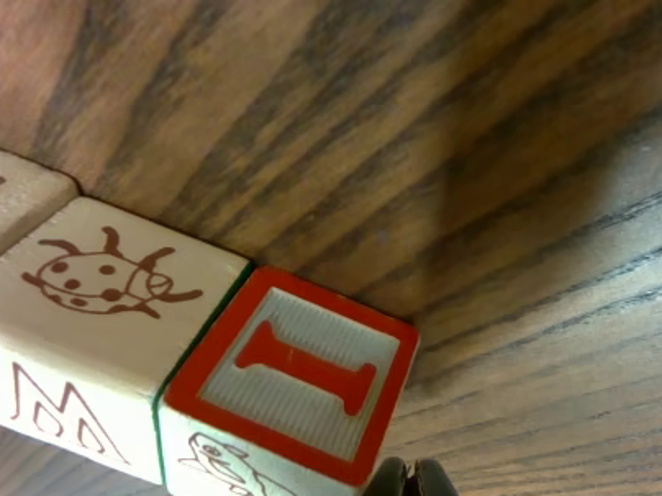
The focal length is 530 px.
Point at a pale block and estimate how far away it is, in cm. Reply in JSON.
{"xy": [68, 329], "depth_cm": 7.3}
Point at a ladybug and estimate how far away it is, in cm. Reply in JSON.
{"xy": [95, 284], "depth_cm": 7.8}
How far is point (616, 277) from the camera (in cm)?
7.5
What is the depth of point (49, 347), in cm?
7.1
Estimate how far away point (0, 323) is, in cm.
7.1
